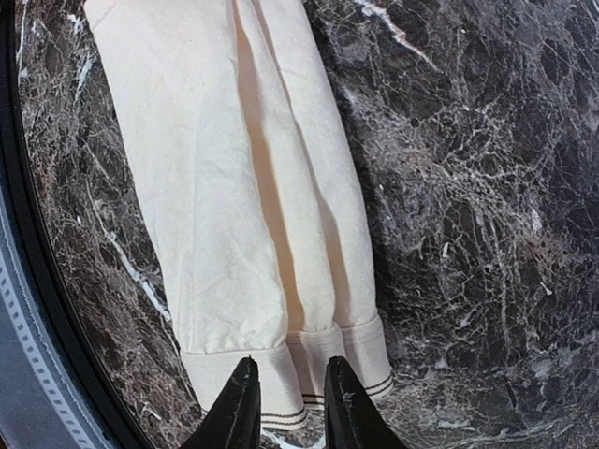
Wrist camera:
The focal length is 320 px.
[INFO] fingertip move to the cloth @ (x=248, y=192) (L/R, U/D, F/B): Left 14 mm / up 52 mm / forward 37 mm.
